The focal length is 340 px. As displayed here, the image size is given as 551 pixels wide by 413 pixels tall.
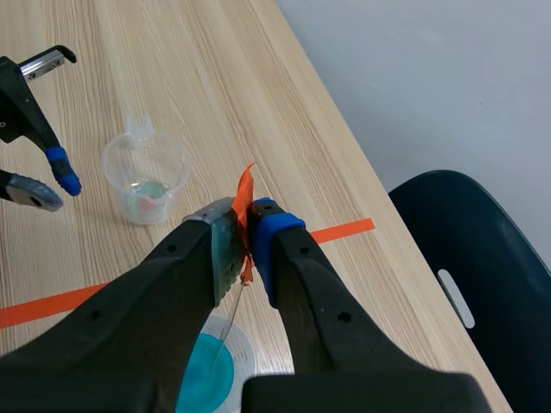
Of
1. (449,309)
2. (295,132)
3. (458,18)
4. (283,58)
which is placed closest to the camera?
(449,309)

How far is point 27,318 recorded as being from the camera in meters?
0.338

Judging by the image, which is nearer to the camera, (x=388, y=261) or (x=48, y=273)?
(x=48, y=273)

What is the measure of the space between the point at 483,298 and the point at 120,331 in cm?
63.3

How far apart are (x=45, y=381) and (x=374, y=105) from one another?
109.4 cm

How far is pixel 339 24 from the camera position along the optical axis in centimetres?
86.3

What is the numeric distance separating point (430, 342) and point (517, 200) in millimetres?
934

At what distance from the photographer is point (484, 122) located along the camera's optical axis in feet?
3.192

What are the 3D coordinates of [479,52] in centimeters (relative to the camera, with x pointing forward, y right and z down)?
(83.1, 49.6, -37.9)

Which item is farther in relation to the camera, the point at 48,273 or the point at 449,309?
the point at 449,309

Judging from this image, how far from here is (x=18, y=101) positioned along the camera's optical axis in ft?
0.702

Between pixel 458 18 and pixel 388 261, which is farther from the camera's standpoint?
pixel 458 18

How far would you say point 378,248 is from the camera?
0.543 m

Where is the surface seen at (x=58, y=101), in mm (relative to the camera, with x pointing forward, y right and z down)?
(478, -320, -149)

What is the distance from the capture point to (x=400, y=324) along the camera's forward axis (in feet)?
1.598

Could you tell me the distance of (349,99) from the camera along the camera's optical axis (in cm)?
103.9

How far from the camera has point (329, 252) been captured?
0.506 metres

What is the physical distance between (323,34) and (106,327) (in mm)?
968

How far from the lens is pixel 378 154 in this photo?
1189 mm

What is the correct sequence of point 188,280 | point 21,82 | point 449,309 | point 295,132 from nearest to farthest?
point 188,280 < point 21,82 < point 449,309 < point 295,132

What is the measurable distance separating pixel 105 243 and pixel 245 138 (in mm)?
271

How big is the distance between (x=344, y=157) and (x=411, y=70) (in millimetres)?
476

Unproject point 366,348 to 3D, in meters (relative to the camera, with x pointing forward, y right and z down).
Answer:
(0.060, 0.015, 0.026)
